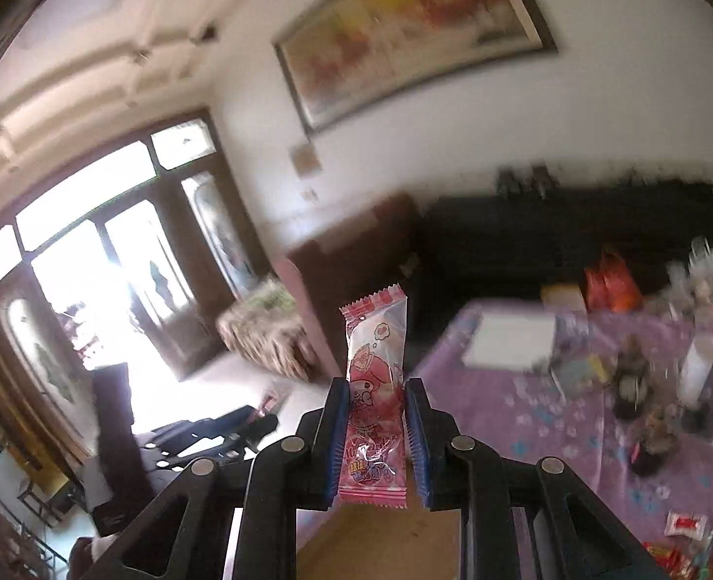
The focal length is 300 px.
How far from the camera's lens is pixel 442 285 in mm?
1644

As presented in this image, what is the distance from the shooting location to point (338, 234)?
4.937 ft

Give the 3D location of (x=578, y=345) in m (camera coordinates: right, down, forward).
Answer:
(0.456, 0.109, 0.492)

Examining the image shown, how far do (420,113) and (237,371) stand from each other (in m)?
2.45

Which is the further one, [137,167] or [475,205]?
[137,167]

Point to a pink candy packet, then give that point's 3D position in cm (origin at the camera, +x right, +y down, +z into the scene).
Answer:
[376, 392], at (0.8, 3.9, 11.0)

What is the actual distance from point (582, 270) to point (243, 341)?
7.605 feet

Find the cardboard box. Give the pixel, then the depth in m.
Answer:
(381, 554), 0.299 m

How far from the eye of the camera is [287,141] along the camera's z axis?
2.38 meters

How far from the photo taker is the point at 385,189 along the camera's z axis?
6.738 feet

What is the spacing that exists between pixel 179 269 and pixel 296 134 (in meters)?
1.74

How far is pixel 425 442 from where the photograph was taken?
0.08 m

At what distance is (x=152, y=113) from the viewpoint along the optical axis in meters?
2.29

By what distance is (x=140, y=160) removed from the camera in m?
2.34

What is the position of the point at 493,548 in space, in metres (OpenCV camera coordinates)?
(0.026, 0.051, 0.038)

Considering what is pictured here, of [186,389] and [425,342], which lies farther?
[186,389]

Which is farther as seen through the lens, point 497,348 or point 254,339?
point 254,339

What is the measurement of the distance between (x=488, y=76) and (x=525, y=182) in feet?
2.05

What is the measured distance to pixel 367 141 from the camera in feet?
6.31
